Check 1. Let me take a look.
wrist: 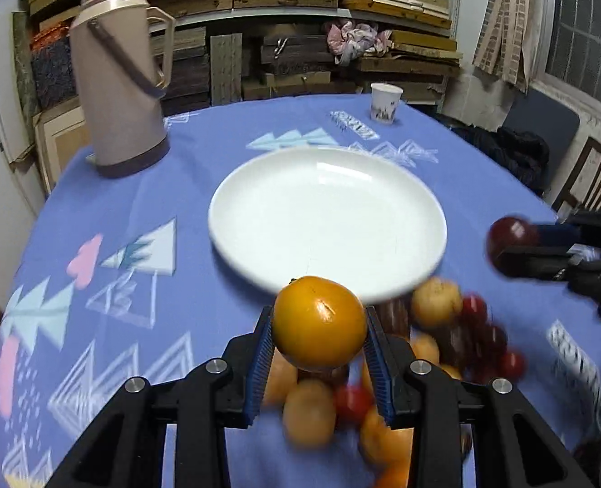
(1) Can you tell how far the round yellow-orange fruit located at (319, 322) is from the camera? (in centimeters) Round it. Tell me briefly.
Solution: Around 9 cm.
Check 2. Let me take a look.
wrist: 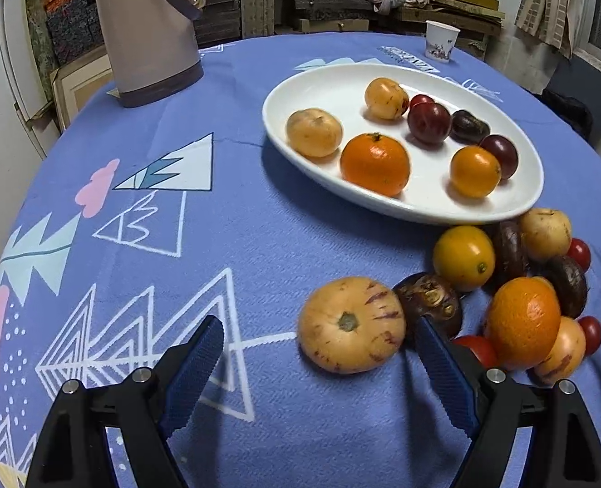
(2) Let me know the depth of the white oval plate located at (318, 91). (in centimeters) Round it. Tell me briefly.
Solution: Roughly 27 cm from the viewpoint.
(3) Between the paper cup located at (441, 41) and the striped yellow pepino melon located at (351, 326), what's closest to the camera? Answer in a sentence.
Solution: That's the striped yellow pepino melon.
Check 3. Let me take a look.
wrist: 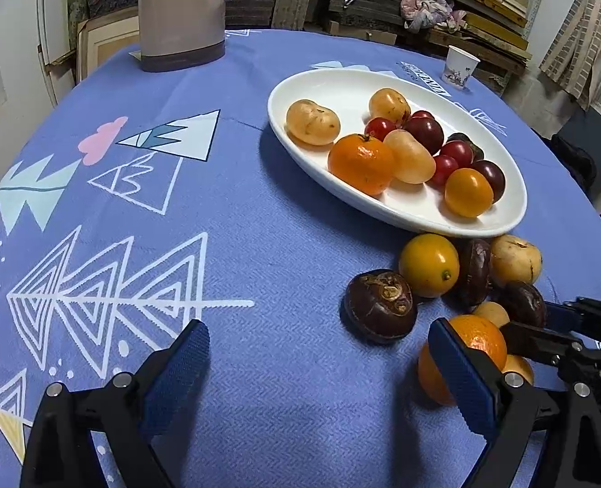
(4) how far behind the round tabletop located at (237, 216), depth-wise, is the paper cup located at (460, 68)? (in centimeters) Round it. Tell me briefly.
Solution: Looks like 23 cm.
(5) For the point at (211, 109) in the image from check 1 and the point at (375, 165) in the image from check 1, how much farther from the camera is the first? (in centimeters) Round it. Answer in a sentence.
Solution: That's about 25 cm.
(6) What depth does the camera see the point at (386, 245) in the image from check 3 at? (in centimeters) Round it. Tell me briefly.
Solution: About 18 cm from the camera.
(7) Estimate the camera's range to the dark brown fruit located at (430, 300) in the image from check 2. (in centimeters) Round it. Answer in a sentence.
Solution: Its depth is about 12 cm.
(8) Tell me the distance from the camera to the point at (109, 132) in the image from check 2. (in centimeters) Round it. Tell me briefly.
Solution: Roughly 30 cm.
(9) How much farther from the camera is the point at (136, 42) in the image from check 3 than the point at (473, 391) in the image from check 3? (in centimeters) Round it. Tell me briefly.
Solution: by 38 cm
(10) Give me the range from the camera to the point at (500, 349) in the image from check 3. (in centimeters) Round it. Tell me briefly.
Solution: About 10 cm.
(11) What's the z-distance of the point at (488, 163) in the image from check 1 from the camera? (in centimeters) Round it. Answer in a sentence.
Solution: I'd say 45 cm.
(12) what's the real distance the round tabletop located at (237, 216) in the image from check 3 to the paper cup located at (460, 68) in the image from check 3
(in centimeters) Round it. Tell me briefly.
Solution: About 55 cm, straight-line.
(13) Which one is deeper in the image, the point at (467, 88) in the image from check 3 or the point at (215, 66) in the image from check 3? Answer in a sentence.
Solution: It's the point at (467, 88) in the image from check 3.
